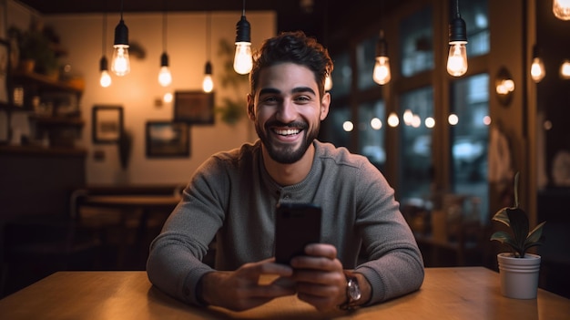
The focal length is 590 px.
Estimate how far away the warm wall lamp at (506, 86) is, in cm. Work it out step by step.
Opposite edges: (504, 66), (504, 106)
Physical size ≈ 39.6 cm
Apparent size = 106 - 66 = 40 px
Distance = focal length · physical size / apparent size = 590 · 39.6 / 40 = 584.1 cm
